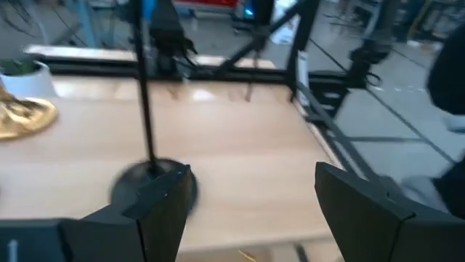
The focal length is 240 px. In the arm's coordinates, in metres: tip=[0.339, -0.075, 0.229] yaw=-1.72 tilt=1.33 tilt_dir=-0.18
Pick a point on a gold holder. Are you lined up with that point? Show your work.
Gold holder: pixel (27, 113)
Going straight down, the gripper lands: below the image
Gap right in the image ≈ -0.211 m
Gap up in the image ≈ 0.124 m
Image right, in the arm's axes = (cos(yaw), sin(yaw)) = (cos(-1.72), sin(-1.72)) = (-0.149, -0.989)
Image up, in the arm's axes = (-sin(yaw), cos(yaw)) = (0.989, -0.149)
Move = gap right · image right + gap up · image up = -0.211 · (-0.149, -0.989) + 0.124 · (0.989, -0.149) = (0.154, 0.190) m
Target = tip + move = (0.339, -0.075) + (0.154, 0.190) = (0.493, 0.115) m
Distance to move = √(0.154² + 0.190²) = 0.245 m
Lined up (within 0.02 m)? 0.245 ≥ 0.02, so no
